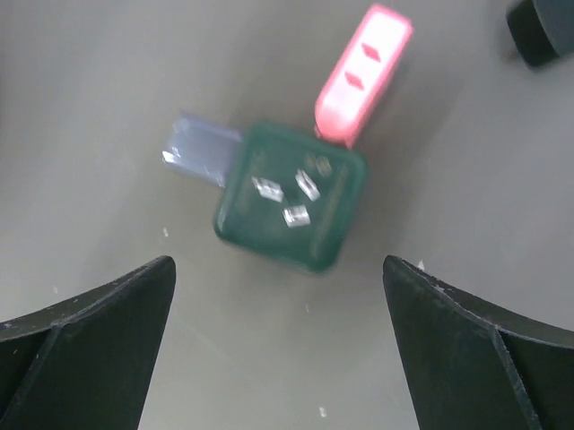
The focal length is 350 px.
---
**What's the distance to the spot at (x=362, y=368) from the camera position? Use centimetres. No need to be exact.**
21

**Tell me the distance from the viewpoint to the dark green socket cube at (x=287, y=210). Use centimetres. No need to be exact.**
15

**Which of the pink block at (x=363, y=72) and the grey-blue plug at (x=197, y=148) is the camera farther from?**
grey-blue plug

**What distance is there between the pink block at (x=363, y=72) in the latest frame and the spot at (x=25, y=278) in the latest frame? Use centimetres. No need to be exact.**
26

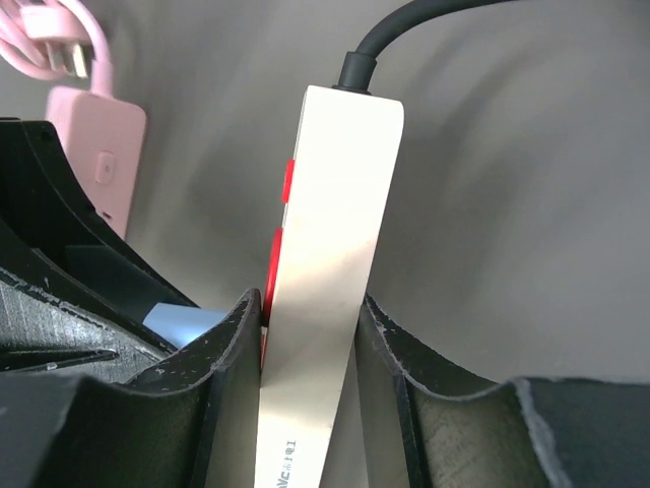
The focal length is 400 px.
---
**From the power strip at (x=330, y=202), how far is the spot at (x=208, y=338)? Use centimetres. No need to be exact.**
5

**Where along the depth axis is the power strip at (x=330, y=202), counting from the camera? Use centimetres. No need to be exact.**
11

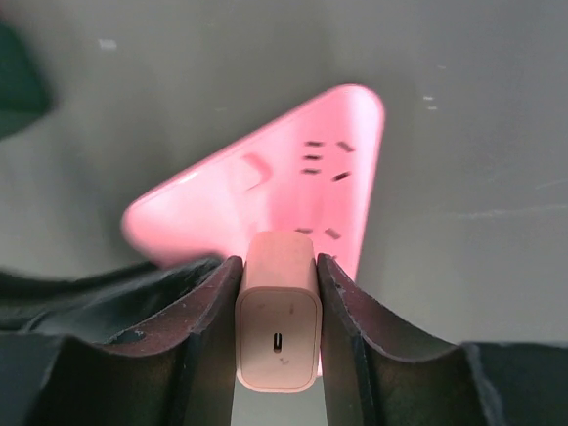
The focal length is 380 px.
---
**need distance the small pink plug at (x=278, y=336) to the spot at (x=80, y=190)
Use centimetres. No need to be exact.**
20

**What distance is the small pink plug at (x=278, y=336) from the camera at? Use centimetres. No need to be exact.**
12

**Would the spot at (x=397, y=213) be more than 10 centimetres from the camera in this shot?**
Yep.

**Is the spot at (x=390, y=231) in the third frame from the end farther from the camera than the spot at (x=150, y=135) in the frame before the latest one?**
Nope.

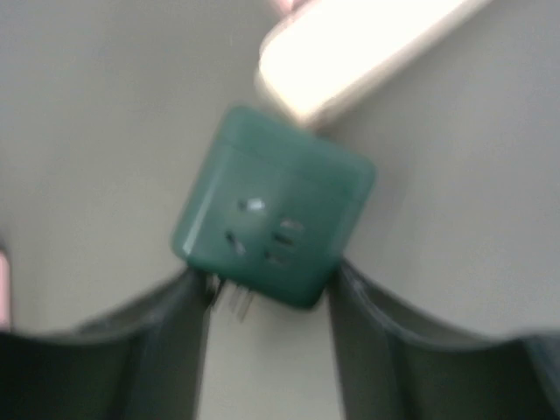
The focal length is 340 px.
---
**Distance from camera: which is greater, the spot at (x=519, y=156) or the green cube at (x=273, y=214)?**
spot at (x=519, y=156)

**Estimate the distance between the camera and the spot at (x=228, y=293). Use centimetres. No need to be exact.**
17

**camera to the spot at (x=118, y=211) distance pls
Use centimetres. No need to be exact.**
17

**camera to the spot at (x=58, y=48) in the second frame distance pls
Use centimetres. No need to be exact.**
24

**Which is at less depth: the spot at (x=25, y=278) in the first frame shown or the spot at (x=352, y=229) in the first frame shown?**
spot at (x=352, y=229) in the first frame shown

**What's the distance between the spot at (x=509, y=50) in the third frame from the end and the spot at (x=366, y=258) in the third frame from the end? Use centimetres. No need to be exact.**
11

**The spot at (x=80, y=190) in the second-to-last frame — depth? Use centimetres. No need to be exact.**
26

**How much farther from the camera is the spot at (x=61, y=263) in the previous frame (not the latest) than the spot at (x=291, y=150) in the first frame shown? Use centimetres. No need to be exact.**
13

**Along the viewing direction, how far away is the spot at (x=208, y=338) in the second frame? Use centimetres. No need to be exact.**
10

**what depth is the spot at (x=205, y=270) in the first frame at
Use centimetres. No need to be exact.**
22

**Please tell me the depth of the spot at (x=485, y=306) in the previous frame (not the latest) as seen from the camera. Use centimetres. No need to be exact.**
21

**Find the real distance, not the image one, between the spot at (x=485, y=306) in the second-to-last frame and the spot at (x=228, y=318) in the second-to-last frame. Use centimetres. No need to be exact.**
16

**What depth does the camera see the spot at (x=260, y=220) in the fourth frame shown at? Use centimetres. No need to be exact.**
11

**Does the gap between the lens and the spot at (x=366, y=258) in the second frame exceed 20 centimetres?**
Nope.

